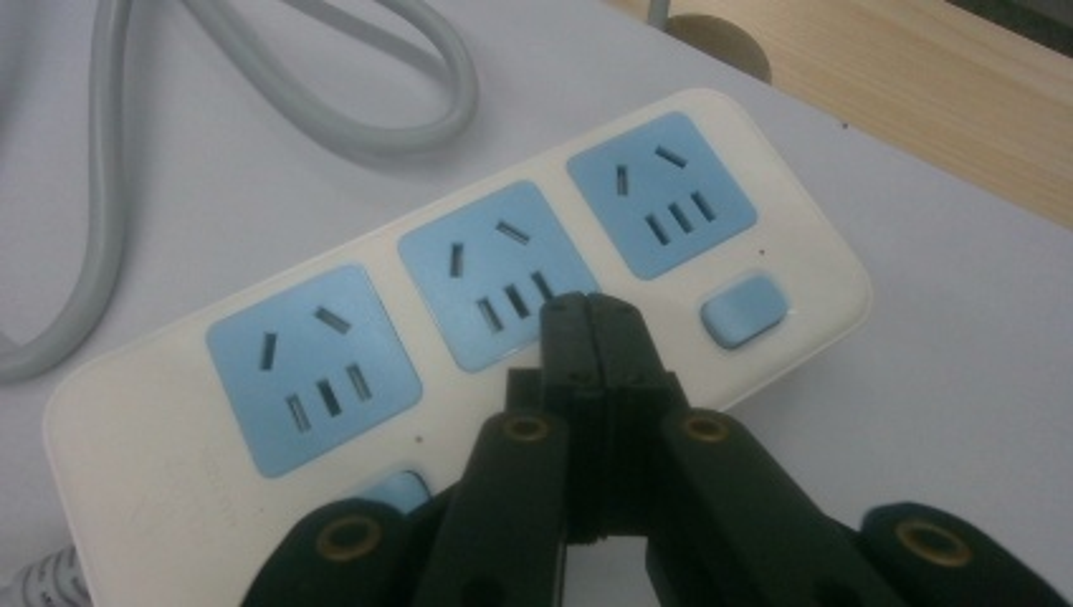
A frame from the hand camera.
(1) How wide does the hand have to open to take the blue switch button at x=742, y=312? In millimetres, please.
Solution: ~12 millimetres.
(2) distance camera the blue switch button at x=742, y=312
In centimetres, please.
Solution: ~11.7 centimetres.
